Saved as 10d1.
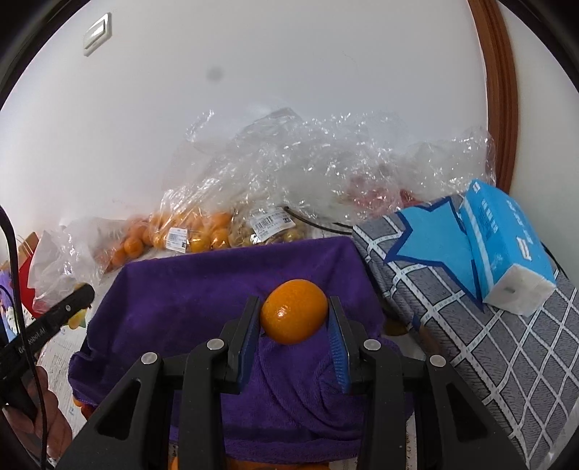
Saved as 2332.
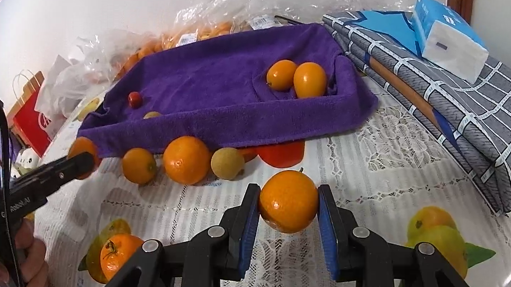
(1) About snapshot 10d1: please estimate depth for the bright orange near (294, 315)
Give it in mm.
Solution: 100 millimetres.
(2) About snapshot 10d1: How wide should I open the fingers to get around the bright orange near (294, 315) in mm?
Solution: 35 millimetres.
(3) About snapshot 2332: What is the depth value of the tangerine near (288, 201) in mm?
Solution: 100 millimetres.
